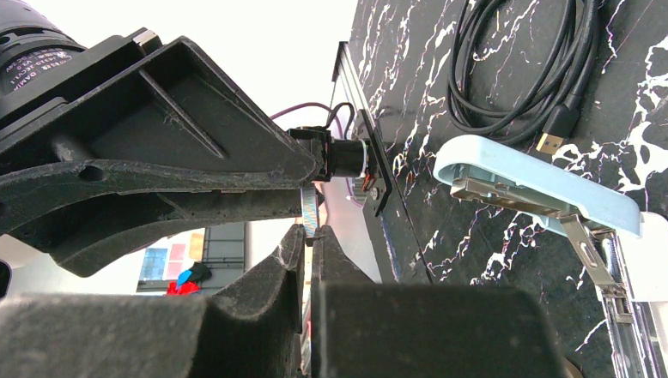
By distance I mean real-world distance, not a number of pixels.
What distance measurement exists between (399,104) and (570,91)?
0.286 meters

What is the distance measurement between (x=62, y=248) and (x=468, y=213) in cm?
30.6

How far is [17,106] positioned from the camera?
13.3 centimetres

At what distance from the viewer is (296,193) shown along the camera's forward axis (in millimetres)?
166

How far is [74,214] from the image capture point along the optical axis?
0.534 ft

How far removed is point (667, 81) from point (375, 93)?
0.440m

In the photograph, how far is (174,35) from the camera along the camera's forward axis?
725 millimetres

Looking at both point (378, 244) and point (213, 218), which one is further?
point (378, 244)

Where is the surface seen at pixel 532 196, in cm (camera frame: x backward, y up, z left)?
(-17.5, -0.4, -9.3)

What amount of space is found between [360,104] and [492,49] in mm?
371

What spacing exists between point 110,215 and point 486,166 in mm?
170

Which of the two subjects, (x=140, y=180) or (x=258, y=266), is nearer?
(x=258, y=266)

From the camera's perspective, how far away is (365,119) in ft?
2.089

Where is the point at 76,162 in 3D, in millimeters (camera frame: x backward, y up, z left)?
(-128, 9, 90)

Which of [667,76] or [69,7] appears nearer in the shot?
[667,76]

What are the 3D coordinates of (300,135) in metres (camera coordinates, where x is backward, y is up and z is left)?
(-0.552, 0.080, 0.050)

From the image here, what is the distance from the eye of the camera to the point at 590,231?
0.194 metres

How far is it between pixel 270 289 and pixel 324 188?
87.6 centimetres

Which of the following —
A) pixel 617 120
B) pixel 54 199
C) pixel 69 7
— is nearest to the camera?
pixel 54 199

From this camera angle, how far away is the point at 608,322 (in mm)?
195

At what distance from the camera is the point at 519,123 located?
0.281m

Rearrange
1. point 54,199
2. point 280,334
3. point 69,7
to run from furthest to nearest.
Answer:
point 69,7 → point 54,199 → point 280,334

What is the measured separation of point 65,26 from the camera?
68.0 centimetres
